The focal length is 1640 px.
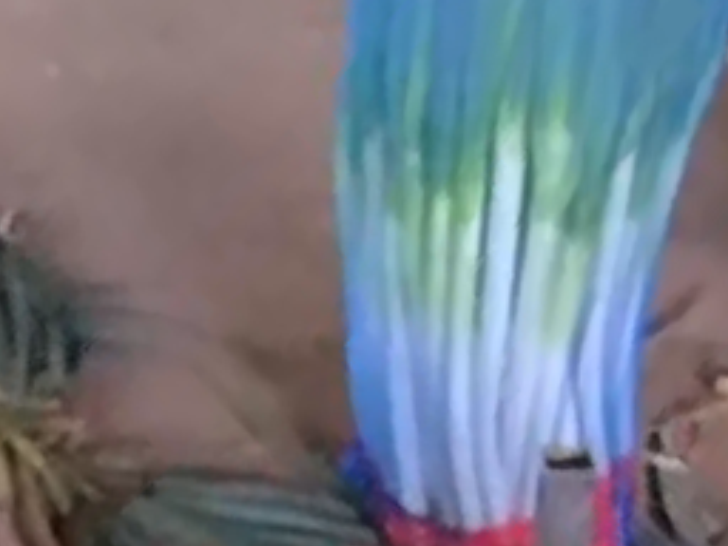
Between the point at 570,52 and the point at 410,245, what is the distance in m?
0.23

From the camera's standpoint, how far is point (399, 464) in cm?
150.3

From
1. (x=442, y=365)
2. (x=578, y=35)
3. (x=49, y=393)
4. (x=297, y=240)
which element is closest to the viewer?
(x=578, y=35)

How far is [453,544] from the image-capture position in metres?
1.52

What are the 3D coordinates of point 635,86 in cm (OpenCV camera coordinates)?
(21.8, -15.0, 131.5)

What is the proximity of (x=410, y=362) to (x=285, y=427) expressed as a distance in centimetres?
34.3

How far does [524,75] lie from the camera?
125.7 centimetres

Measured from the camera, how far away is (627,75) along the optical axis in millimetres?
1308

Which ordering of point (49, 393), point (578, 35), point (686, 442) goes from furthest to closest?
point (686, 442) → point (49, 393) → point (578, 35)

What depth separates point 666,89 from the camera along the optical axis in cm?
133.5

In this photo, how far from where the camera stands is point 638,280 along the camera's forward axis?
4.491 feet

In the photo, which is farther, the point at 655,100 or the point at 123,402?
the point at 123,402

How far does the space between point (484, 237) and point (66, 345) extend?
2.256ft

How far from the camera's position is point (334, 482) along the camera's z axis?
1656 millimetres

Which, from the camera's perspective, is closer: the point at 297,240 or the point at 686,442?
the point at 686,442

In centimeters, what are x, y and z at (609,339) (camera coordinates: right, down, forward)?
(20.7, 5.6, 138.7)

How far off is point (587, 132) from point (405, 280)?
0.21 m

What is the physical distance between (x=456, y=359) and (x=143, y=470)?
0.44 meters

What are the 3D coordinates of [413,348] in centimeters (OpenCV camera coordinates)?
(4.3, 6.5, 142.0)

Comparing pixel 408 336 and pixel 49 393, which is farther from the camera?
pixel 49 393

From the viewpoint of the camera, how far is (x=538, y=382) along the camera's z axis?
4.601 feet

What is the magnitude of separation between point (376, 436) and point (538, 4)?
18.31 inches

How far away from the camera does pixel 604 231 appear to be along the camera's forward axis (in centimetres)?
133.1
